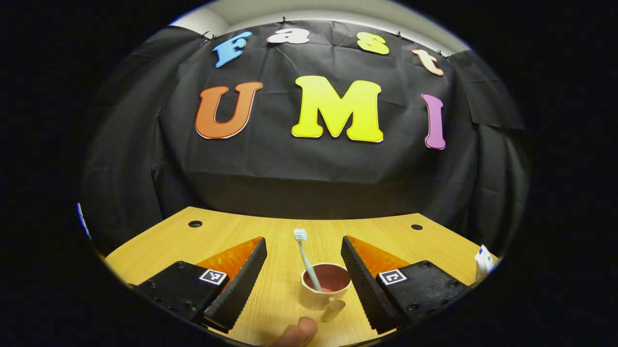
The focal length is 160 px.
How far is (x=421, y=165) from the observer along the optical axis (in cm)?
52.8

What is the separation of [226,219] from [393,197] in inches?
25.88

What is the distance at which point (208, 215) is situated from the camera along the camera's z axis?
483mm

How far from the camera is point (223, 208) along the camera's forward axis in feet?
1.781

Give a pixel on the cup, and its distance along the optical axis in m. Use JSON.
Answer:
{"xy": [327, 287], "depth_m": 0.215}

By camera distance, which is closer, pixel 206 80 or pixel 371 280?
pixel 371 280

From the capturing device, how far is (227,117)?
1.656 feet

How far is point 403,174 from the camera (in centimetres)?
53.8

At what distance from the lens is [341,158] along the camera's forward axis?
1.748 feet

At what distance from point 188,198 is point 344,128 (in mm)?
732

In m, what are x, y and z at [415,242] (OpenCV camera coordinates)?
(0.348, 0.238, 0.361)

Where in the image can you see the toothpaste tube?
(484, 262)

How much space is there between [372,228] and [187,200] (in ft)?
2.533

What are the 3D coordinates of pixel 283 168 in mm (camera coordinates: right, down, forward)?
(-83, -31, 530)

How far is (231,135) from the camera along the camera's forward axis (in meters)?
0.512

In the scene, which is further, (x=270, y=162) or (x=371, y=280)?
(x=270, y=162)

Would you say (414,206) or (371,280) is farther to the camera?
(414,206)

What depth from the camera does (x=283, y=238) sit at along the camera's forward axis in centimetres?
42.1

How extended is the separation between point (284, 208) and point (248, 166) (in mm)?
218
